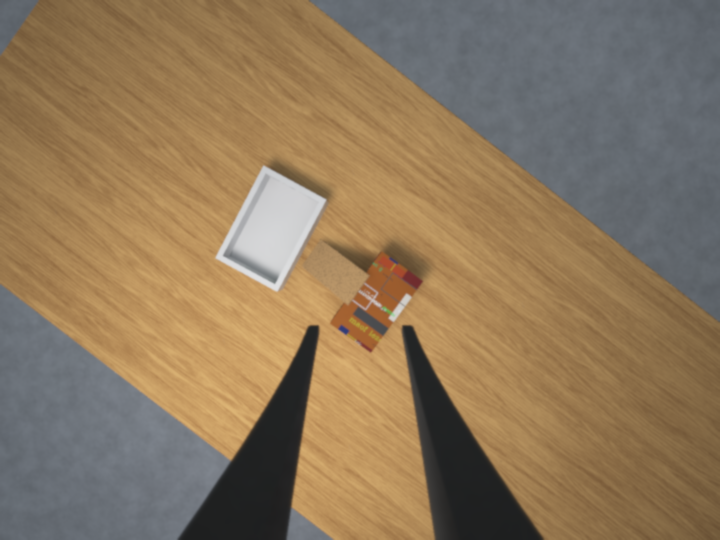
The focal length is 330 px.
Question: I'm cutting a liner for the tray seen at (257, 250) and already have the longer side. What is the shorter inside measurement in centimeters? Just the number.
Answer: 8.5

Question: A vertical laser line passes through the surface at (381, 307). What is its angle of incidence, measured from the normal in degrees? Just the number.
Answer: 0

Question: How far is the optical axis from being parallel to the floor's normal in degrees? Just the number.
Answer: 2

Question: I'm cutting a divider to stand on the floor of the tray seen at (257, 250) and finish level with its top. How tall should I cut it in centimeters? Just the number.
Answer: 2.3

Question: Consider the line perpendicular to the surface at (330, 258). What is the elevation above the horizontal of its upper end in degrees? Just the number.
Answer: 62

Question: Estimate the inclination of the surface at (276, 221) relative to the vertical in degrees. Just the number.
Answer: 90

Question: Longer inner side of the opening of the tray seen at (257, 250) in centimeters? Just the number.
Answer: 13.3

